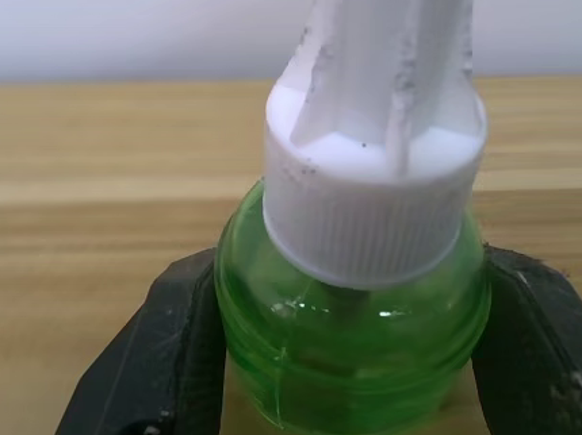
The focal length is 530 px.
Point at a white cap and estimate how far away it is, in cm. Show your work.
Position in the image: (375, 116)
Endpoints: (272, 91), (474, 91)
Size in the image = 474 − 272 = 202 px
Actual size ≈ 2.2 cm
Distance from the camera = focal length × actual size ÷ size in the image = 530 × 2.2 ÷ 202 = 5.8 cm
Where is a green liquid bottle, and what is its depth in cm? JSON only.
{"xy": [351, 284], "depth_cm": 6.5}
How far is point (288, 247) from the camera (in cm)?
6.4
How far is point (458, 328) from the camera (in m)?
0.073
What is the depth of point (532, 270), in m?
0.076
